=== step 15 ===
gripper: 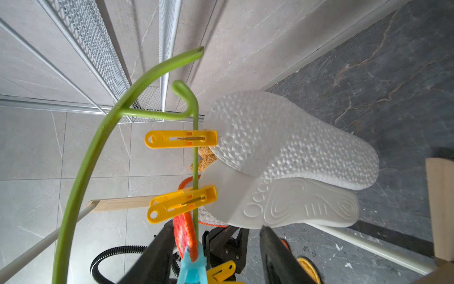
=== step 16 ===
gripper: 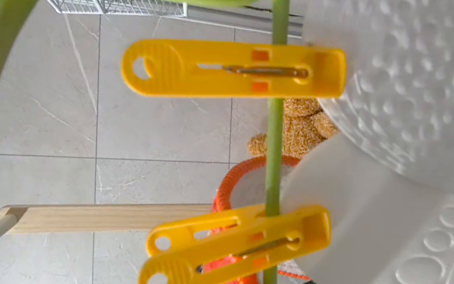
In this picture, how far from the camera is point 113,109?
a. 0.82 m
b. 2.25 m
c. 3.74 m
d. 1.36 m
a
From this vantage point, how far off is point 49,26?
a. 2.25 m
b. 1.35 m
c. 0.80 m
c
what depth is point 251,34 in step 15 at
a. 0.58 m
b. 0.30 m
b
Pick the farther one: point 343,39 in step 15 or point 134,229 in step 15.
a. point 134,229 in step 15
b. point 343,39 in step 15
a
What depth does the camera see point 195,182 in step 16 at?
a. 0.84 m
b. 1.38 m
a
